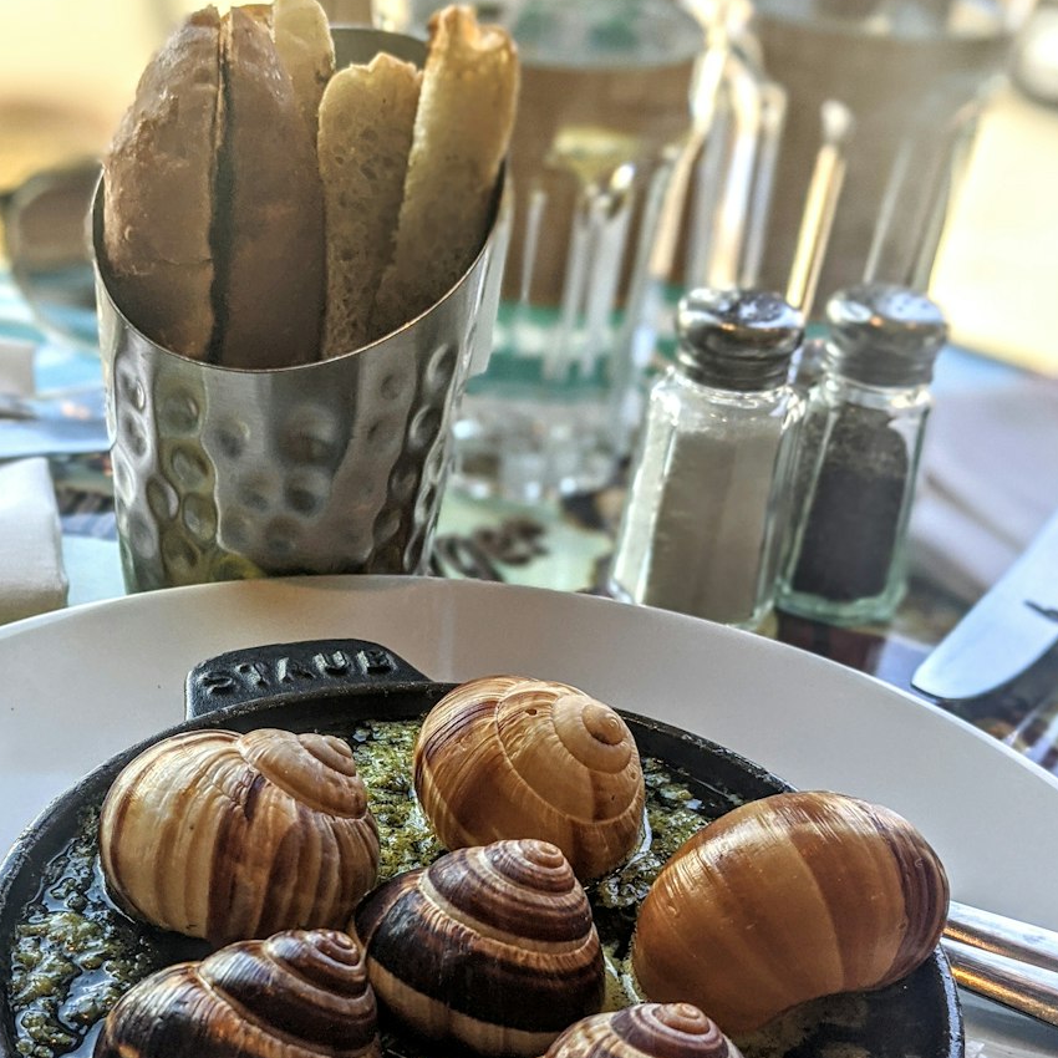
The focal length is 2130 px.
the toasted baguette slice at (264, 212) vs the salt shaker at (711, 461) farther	salt shaker
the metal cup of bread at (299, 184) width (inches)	3.7
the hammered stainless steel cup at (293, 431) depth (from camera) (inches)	17.6
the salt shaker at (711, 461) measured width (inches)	1.3
